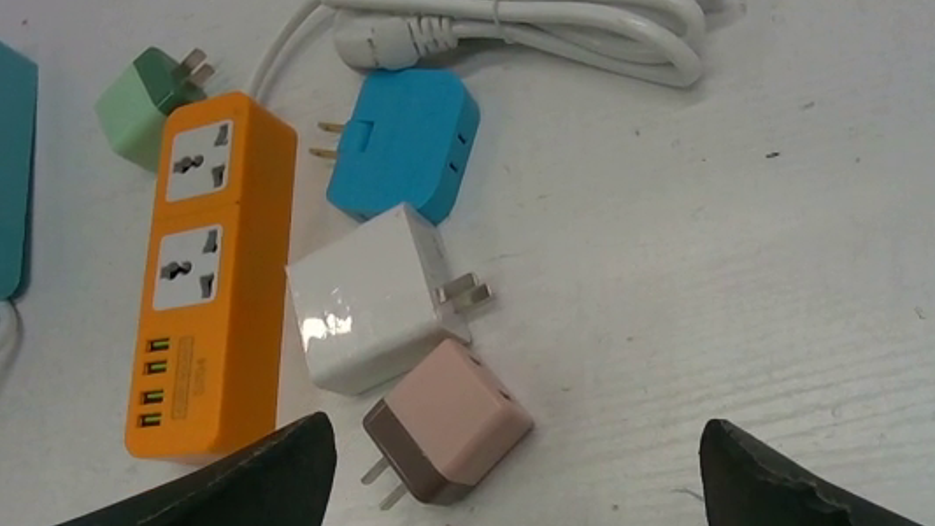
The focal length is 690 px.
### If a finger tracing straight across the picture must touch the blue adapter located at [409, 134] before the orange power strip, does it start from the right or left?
right

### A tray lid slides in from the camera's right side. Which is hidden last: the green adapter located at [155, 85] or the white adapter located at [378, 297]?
the green adapter

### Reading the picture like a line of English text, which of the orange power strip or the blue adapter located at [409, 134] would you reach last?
the blue adapter

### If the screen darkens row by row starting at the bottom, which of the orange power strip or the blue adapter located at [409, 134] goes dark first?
the orange power strip

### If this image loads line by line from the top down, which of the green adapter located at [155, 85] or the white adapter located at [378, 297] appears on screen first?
the green adapter

